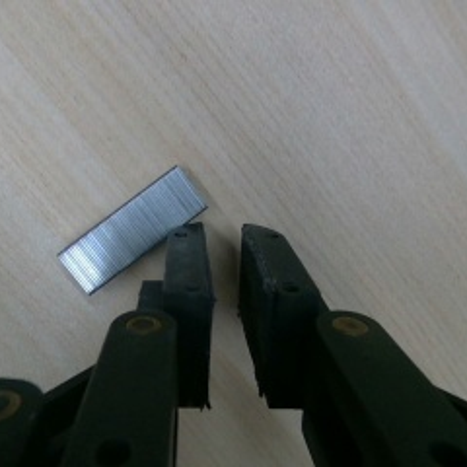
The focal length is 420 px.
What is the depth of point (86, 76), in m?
0.102
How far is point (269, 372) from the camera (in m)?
0.081
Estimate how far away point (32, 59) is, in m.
0.101
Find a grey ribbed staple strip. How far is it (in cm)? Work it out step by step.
Location: (162, 209)
Edge pixels: (73, 274), (192, 186)
Apparent size = √((192 - 73)² + (274 - 186)²) = 148 px
Real size ≈ 3.7 cm
Depth = focal length · real size / apparent size = 420 · 3.7 / 148 = 10.5 cm
